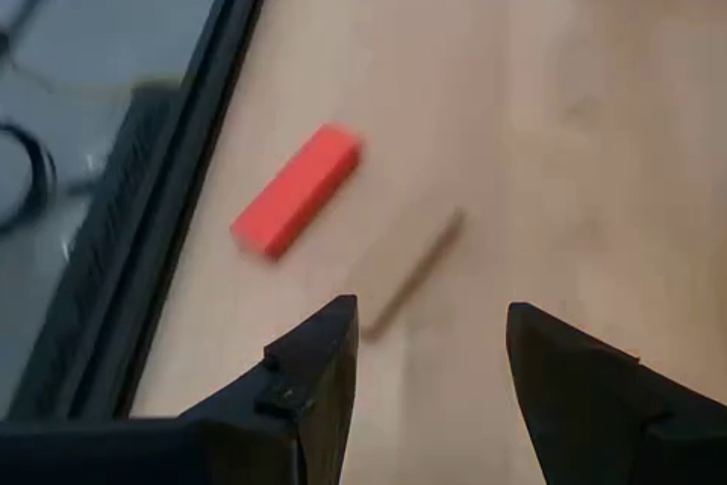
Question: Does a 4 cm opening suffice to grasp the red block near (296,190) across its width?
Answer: Yes.

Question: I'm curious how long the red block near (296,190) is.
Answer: 7.9 cm.

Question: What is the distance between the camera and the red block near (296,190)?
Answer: 23.6 cm.

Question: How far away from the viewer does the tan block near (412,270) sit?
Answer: 23.1 cm.

